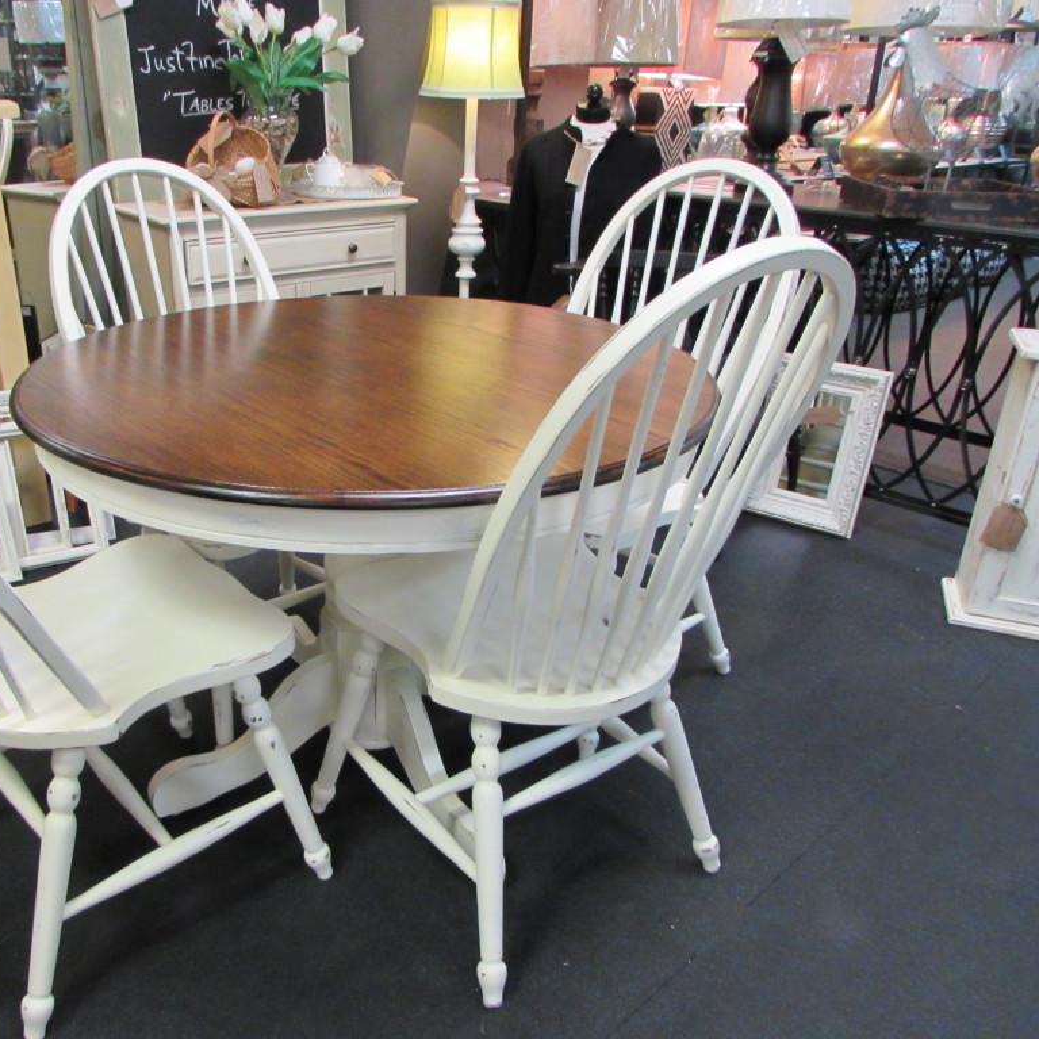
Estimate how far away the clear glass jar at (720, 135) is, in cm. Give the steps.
Edges: (728, 105), (728, 159)
Physical span ≈ 19.3 cm
Apparent span = 159 - 105 = 54 px
Focal length ≈ 900 px
Distance from the camera = focal length × physical span / apparent span = 900 × 19.3 / 54 = 321.7 cm
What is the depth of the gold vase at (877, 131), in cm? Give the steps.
Edges: (896, 68), (896, 179)
Physical span ≈ 30.9 cm
Apparent span = 179 - 68 = 111 px
Distance from the camera = focal length × physical span / apparent span = 900 × 30.9 / 111 = 250.5 cm
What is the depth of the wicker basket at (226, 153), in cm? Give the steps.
Edges: (197, 139), (280, 195)
Physical span ≈ 27.0 cm
Apparent span = √((280 - 197)² + (195 - 139)²) = 100 px
Distance from the camera = focal length × physical span / apparent span = 900 × 27.0 / 100 = 243.0 cm
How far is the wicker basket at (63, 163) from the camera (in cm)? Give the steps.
Edges: (66, 144), (71, 184)
Physical span ≈ 11.7 cm
Apparent span = √((71 - 66)² + (184 - 144)²) = 40 px
Distance from the camera = focal length × physical span / apparent span = 900 × 11.7 / 40 = 263.2 cm
